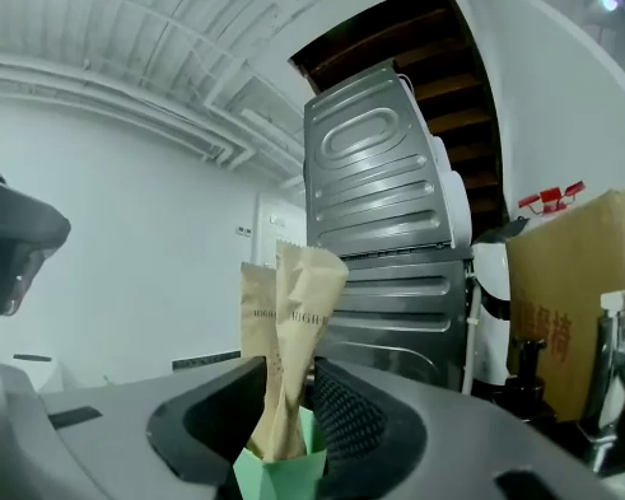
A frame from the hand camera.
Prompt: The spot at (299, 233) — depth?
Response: The camera is 300.0cm from the spot at (299, 233).

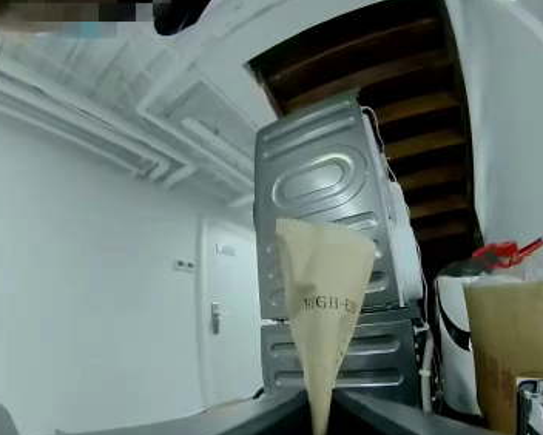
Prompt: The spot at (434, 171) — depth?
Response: The camera is 160.4cm from the spot at (434, 171).

